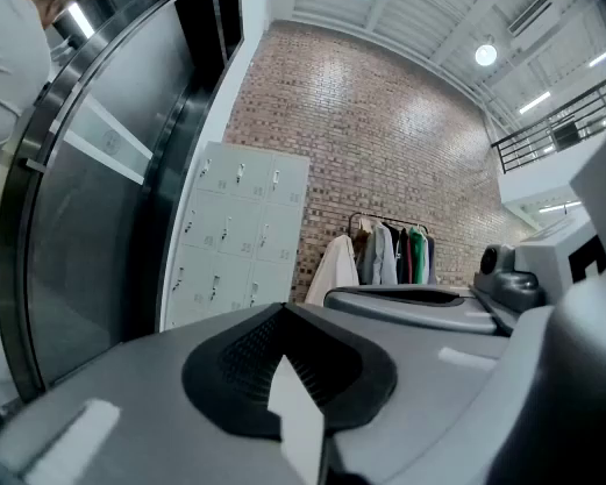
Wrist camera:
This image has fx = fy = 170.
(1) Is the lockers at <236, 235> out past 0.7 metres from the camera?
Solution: Yes.
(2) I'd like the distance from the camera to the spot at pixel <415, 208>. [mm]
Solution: 2089
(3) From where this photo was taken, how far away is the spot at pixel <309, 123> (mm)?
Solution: 1807
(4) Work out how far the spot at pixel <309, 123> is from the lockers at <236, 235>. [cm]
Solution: 159.2
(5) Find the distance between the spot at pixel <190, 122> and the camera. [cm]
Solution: 97.6
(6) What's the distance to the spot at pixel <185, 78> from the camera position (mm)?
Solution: 834
